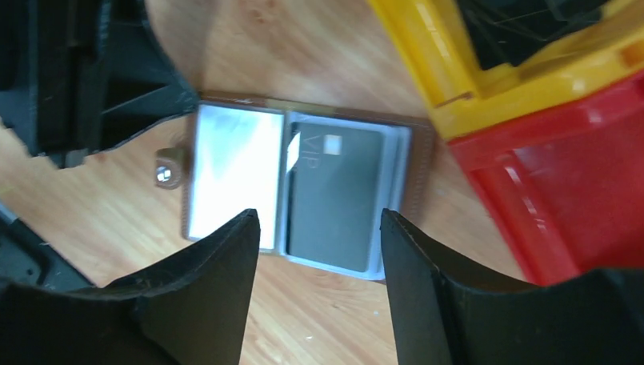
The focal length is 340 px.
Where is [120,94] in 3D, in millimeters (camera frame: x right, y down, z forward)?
(-95, -41, 159)

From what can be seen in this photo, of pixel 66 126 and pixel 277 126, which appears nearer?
pixel 66 126

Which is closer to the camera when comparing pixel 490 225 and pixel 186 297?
pixel 186 297

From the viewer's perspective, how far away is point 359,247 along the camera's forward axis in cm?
20.5

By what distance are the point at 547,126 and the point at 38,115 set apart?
0.581ft

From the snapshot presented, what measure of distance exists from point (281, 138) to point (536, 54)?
139 mm

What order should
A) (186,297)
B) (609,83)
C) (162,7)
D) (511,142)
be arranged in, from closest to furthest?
(186,297), (609,83), (511,142), (162,7)

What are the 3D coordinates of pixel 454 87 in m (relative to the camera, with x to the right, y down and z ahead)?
(0.055, -0.040, 0.143)

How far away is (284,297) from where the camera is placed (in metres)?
0.247

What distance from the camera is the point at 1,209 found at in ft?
1.019

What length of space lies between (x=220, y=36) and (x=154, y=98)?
0.195 feet

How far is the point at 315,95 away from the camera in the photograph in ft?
0.663

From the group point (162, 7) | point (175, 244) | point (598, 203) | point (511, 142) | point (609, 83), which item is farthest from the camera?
point (175, 244)

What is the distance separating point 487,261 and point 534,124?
4.26 inches

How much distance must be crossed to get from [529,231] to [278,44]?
0.164 metres

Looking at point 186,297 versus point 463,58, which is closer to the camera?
point 186,297

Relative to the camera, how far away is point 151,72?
16.9 centimetres

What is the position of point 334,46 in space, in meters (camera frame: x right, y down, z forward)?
(0.007, -0.077, 0.192)

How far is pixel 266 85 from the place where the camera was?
0.686ft

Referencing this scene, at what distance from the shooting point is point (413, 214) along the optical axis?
20.4 centimetres

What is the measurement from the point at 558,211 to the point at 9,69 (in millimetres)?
245

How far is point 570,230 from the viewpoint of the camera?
18.1 cm

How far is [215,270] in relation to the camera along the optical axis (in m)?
0.089
